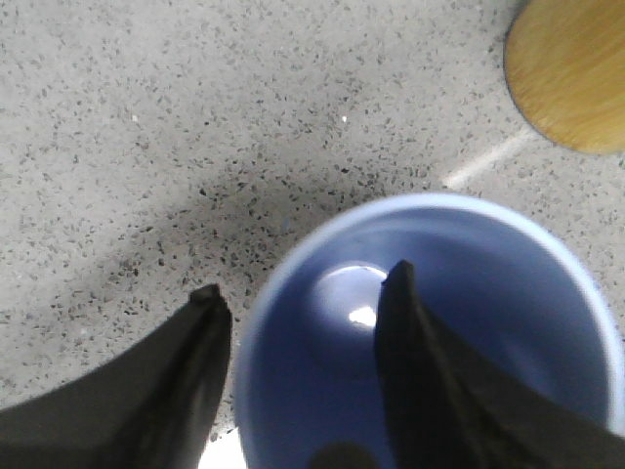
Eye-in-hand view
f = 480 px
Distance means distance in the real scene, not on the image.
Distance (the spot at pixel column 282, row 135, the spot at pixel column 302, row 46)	0.041 m
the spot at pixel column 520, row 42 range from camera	0.203 m
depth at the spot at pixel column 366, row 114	0.210 m
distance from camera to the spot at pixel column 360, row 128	0.209 m
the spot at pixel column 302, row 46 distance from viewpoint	0.212 m
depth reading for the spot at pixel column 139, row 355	0.083 m
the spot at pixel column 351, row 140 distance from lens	0.208 m
